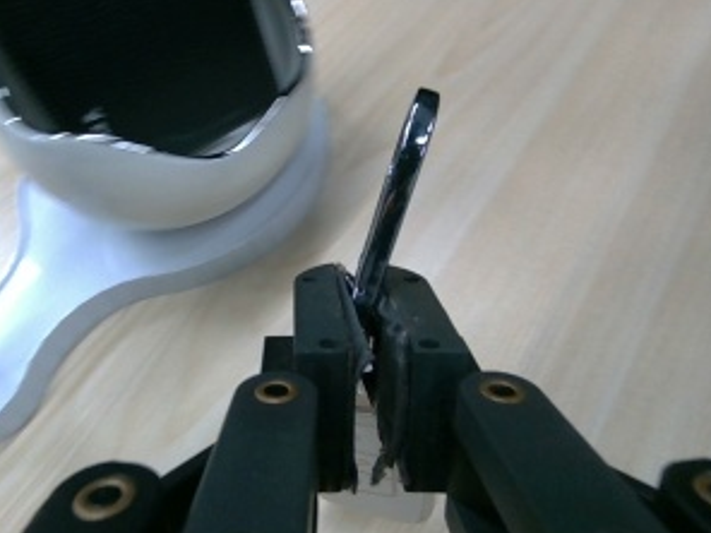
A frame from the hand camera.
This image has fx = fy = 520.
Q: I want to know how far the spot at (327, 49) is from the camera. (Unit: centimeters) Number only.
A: 32.3
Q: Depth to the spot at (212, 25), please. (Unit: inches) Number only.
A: 8.3
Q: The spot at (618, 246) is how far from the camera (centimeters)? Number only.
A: 23.1
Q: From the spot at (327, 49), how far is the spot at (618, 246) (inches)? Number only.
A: 8.0
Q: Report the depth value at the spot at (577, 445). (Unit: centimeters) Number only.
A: 6.3
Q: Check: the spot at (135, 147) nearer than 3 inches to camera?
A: no
